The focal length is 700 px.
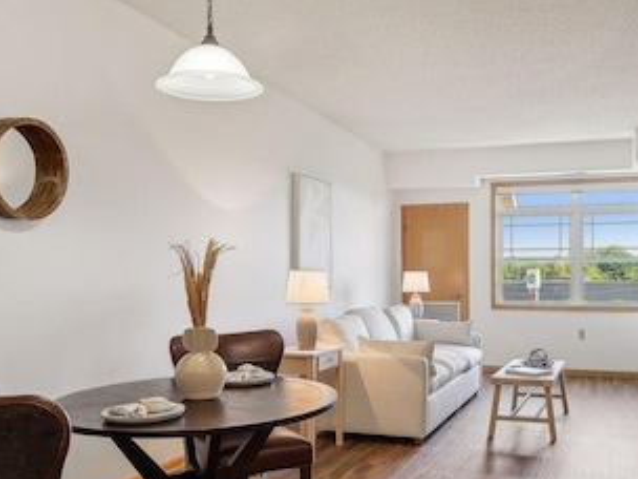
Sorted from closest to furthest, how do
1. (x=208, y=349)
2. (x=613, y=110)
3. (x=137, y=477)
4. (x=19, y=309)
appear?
(x=208, y=349)
(x=19, y=309)
(x=137, y=477)
(x=613, y=110)

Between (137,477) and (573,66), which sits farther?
(573,66)

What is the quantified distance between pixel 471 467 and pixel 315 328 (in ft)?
4.69

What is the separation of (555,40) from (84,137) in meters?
2.77

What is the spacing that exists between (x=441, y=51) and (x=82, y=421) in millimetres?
3275

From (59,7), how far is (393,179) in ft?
17.5

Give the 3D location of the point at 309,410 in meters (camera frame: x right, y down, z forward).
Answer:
(-0.03, 0.58, 2.33)

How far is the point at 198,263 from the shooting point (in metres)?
4.43

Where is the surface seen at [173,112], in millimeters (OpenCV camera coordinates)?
(-850, -743, 4264)

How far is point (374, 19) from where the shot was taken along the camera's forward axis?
13.1ft

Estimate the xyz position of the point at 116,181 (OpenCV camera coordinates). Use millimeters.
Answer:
(-1050, -295, 3777)

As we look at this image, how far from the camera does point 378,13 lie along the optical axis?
3891mm

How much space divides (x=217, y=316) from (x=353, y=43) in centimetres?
193

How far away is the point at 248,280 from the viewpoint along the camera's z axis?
198 inches

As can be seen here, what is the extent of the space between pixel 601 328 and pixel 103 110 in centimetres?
604

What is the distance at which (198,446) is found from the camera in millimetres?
2948

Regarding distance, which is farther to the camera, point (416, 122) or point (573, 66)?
point (416, 122)

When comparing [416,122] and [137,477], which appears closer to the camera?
[137,477]

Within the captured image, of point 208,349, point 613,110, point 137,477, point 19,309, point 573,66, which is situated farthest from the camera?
point 613,110

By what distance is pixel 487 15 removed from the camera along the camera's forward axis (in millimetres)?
3880

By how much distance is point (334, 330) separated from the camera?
17.5 ft

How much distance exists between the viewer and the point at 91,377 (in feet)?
11.6

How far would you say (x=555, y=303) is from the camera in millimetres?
7982
